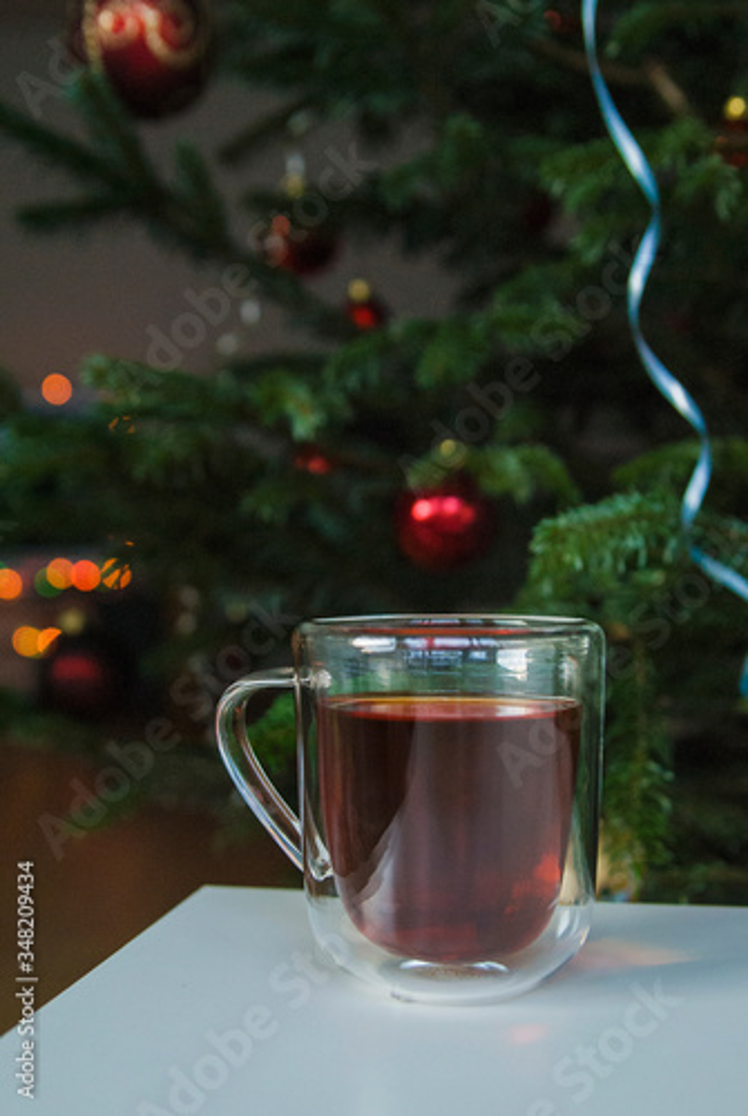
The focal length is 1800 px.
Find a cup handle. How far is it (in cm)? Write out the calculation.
Pixel: (251, 764)
Opposite edges: (240, 679), (300, 869)
Apparent size = √((300 - 240)² + (869 - 679)²) = 199 px
Actual size ≈ 6.1 cm
Distance from the camera = focal length · actual size / apparent size = 1800 · 6.1 / 199 = 55.2 cm
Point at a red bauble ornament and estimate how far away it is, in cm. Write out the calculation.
Pixel: (445, 525)
Opposite edges: (398, 543), (492, 505)
Apparent size = √((492 - 398)² + (543 - 505)²) = 101 px
Actual size ≈ 6.1 cm
Distance from the camera = focal length · actual size / apparent size = 1800 · 6.1 / 101 = 108.7 cm
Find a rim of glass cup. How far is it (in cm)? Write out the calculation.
Pixel: (449, 626)
Opposite edges: (300, 626), (599, 628)
Apparent size = √((599 - 300)² + (628 - 626)²) = 299 px
Actual size ≈ 8.7 cm
Distance from the camera = focal length · actual size / apparent size = 1800 · 8.7 / 299 = 52.4 cm
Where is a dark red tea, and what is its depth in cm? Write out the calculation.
Pixel: (447, 818)
Opposite edges: (429, 695), (470, 960)
Apparent size = √((470 - 429)² + (960 - 695)²) = 268 px
Actual size ≈ 7.5 cm
Distance from the camera = focal length · actual size / apparent size = 1800 · 7.5 / 268 = 50.4 cm
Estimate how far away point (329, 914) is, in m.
0.52
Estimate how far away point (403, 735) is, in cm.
50.0
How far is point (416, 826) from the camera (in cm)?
50.0
